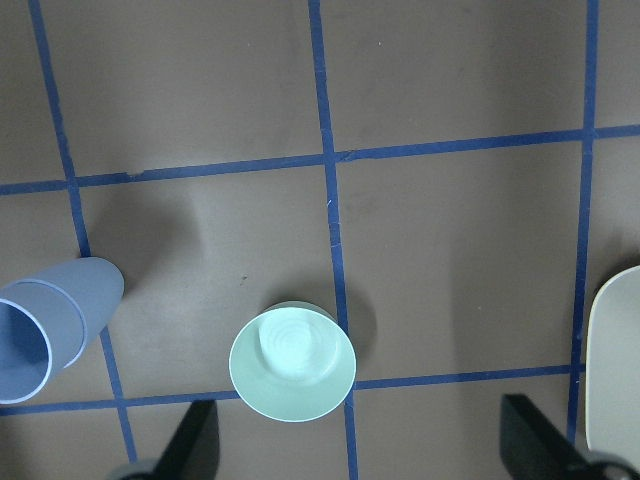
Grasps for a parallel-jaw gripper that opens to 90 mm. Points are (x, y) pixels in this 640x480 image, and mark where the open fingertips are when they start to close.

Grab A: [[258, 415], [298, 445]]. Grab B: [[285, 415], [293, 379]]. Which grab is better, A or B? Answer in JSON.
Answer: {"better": "B", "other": "misses"}

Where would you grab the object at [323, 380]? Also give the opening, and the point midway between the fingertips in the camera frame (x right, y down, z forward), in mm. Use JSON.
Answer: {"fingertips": [[328, 360], [363, 364]], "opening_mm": 35, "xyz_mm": [24, 122, 466]}

